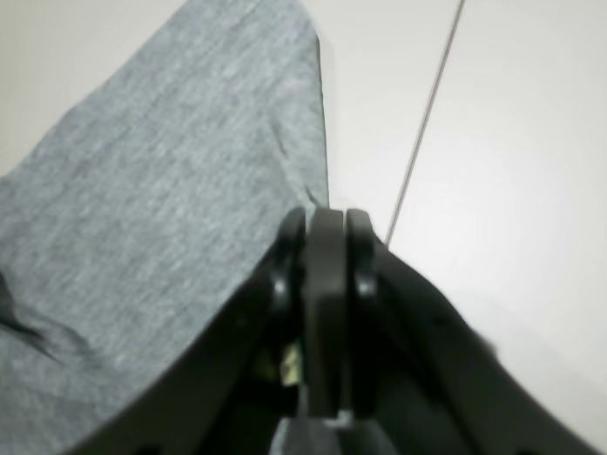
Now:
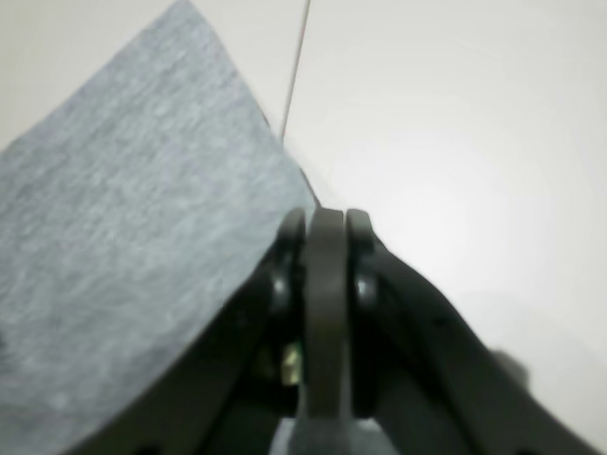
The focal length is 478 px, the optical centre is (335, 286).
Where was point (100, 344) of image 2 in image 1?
[164, 340]
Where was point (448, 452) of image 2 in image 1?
on the gripper
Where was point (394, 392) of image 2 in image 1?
on the gripper
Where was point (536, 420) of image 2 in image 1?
on the gripper
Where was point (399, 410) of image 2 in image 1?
on the gripper
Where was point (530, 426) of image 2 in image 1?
on the gripper
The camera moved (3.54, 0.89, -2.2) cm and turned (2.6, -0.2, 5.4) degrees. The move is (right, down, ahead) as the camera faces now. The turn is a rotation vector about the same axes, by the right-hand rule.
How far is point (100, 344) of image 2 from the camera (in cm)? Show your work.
Same point in image 1: (164, 340)
Lens distortion: small
Corrected for the turn = (164, 340) rotated by (-2.6, 0.2, -5.4) degrees = (172, 378)
Parallax in x = 172 - 100 = 72 px
Pixels from centre = 172 - 335 = -163 px
Depth = (focal length * move right - pixels from centre * move ahead) / parallax = (478 * 3.54 - (-163) * (-2.2)) / 72 = (1692.12 - 358.6) / 72 = 1333.52 / 72 = 18.5 cm
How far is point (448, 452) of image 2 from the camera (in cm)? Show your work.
Same point in image 1: it moves with the camera, so can't triangulate
Depth ~ 6.7 cm
